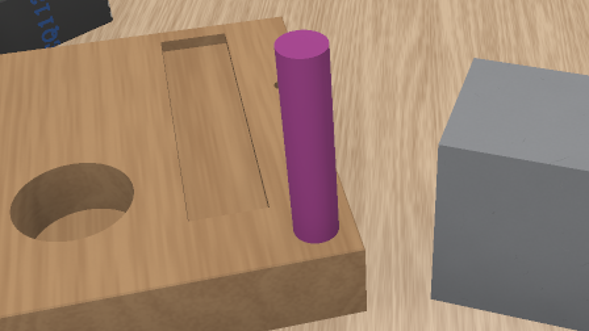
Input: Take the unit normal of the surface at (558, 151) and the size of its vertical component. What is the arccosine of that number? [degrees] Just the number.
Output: 0
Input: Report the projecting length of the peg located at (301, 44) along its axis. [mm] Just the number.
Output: 64
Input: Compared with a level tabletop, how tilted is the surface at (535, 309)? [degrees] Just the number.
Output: 90
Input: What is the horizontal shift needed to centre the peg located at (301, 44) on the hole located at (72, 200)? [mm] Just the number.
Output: 78
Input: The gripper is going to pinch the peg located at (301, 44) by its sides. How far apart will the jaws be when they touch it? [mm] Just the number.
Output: 14
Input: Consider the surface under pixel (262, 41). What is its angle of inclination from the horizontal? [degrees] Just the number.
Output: 0
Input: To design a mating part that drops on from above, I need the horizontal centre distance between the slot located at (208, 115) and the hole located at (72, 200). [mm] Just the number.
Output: 58
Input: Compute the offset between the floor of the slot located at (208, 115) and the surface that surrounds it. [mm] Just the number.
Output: 4
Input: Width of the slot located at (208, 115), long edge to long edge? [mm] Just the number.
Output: 25
